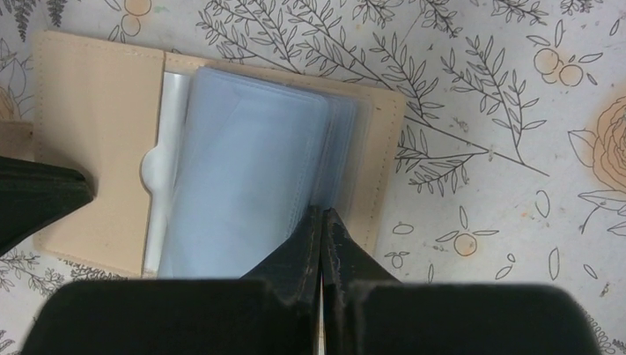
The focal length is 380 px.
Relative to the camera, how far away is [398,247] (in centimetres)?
15.9

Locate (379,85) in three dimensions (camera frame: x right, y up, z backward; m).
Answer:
(0.027, 0.037, -0.152)

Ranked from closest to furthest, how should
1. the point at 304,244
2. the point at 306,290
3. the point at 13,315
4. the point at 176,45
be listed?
1. the point at 306,290
2. the point at 304,244
3. the point at 176,45
4. the point at 13,315

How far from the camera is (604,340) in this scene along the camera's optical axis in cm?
14.9

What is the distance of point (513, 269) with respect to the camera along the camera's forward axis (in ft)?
0.50

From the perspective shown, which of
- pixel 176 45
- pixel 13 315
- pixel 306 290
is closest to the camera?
pixel 306 290

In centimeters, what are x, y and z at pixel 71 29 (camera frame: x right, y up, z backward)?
(-10.9, 6.7, -17.3)

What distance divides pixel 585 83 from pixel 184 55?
16.0 cm

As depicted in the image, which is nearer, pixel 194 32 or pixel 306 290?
pixel 306 290

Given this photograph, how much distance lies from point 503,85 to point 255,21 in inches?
4.04

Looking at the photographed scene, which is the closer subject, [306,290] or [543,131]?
[306,290]

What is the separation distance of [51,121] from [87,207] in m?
0.04

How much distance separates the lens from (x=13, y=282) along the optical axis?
19.6 cm

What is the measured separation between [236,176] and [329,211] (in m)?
0.04

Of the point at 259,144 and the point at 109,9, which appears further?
the point at 109,9

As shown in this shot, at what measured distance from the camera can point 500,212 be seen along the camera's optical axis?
0.15m

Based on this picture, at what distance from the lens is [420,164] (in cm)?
15.3

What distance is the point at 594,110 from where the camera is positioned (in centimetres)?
13.9

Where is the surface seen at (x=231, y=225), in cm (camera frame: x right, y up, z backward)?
(-3.2, -1.9, -15.3)

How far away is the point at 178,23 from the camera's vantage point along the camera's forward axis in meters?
0.16

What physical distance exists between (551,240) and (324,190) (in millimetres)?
92

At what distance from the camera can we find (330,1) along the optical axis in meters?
0.15

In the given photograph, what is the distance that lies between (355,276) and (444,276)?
0.09 m
